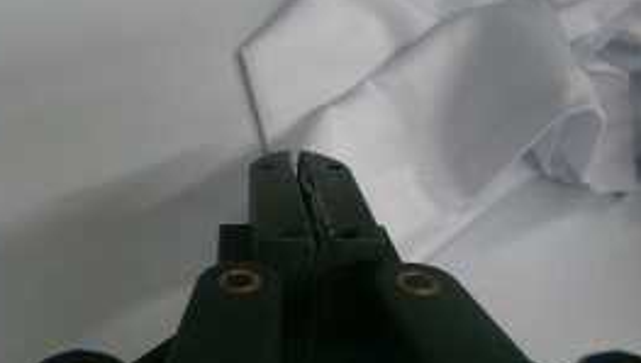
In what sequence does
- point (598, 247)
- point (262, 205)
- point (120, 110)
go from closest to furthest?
point (262, 205), point (120, 110), point (598, 247)

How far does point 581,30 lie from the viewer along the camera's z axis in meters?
0.190

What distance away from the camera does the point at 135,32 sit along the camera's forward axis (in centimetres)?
14.8

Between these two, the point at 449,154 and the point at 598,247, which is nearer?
the point at 449,154

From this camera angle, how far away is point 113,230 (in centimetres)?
12.8

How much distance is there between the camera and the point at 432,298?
0.236 feet

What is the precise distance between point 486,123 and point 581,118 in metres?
0.029

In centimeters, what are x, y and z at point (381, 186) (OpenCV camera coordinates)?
(1.8, 0.1, 16.3)

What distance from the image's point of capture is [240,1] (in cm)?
16.8

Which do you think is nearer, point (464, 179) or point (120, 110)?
point (120, 110)

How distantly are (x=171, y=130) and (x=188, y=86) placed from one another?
15 mm

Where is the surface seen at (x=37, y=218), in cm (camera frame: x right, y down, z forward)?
(-6.9, 0.9, 12.1)

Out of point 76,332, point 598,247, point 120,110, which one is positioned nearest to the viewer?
point 76,332

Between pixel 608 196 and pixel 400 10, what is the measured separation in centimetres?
10.0

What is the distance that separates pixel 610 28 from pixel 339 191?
5.75 inches

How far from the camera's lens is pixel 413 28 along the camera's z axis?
0.193 metres

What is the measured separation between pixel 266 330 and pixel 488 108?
5.13 inches

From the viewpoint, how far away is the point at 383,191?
0.163 metres

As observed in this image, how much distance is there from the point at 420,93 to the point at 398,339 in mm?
119

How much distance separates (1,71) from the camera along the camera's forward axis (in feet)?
0.421

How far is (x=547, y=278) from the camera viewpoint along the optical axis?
181mm

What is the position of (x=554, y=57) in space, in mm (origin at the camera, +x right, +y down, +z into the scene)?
(71, -38, 171)

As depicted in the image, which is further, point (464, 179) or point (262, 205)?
point (464, 179)
